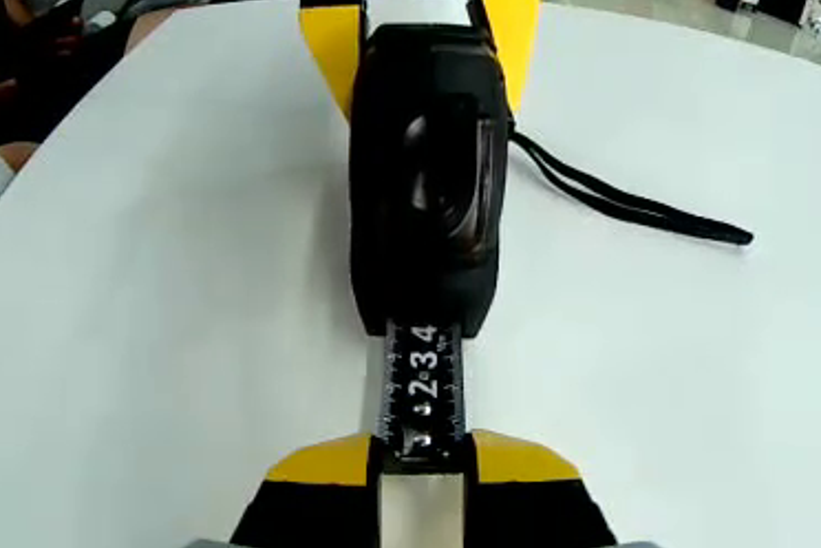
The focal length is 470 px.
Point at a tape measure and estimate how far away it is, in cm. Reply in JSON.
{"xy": [422, 429], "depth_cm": 11.4}
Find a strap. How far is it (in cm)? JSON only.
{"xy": [608, 199], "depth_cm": 21.1}
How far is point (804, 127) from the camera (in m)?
0.299
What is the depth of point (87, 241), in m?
0.179
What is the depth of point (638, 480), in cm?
12.0
